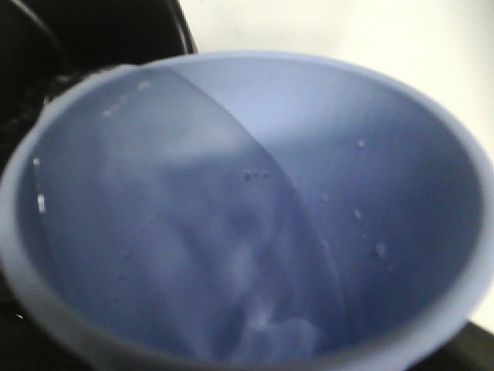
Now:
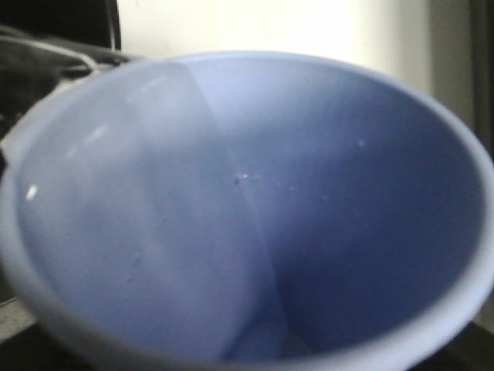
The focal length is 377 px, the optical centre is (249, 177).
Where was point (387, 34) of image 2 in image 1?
out of view
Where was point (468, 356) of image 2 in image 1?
on the gripper
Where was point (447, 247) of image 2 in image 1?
on the gripper
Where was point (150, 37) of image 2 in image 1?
[217, 30]
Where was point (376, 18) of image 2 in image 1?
out of view
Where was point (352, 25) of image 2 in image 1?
out of view
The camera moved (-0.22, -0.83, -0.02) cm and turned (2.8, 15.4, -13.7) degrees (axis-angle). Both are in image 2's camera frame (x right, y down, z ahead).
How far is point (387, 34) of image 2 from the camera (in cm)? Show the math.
Match in image 1: out of view, so can't triangulate
Depth by eye ≈ 31.8 cm
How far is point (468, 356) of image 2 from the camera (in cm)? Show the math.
Match in image 1: it moves with the camera, so can't triangulate
Depth by eye ≈ 6.2 cm
